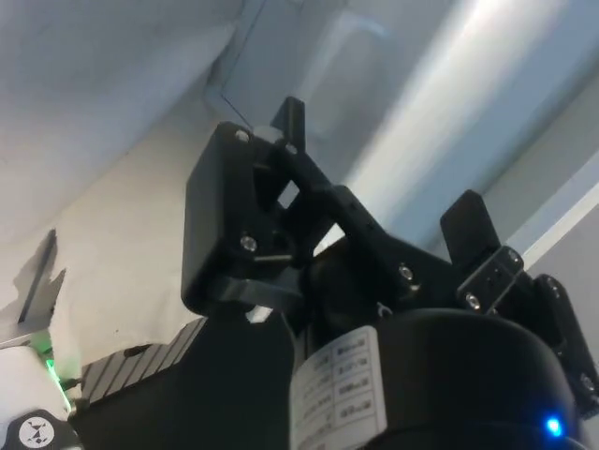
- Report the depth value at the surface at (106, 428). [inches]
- About 41.8 inches
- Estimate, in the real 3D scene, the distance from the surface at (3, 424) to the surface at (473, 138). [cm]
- About 57.4 centimetres
